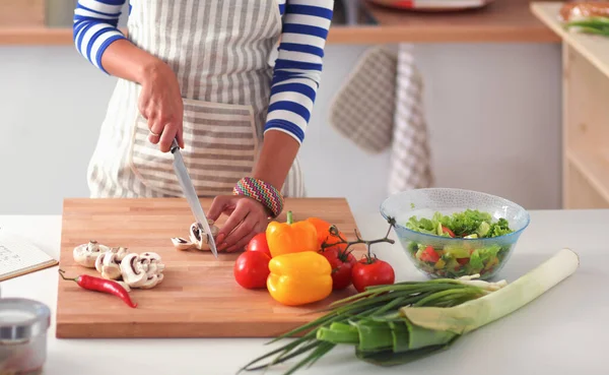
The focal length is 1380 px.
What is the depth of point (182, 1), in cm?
238.1
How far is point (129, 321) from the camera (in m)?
1.896
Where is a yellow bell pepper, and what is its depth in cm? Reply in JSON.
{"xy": [299, 277], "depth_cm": 193.3}
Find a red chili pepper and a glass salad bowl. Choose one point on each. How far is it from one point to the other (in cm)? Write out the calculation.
Red chili pepper: pixel (102, 287), depth ~ 196.7 cm
Glass salad bowl: pixel (456, 230), depth ~ 208.0 cm
Difference in the image plane ~ 52.3 cm
Depth difference = 208.0 - 196.7 = 11.3 cm
Total distance = sqrt(difference in the image plane**2 + depth difference**2) = sqrt(52.3**2 + 11.3**2) = 53.5 cm
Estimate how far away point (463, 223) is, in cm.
208.0
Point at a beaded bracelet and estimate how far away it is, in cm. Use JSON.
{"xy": [261, 193], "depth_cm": 222.4}
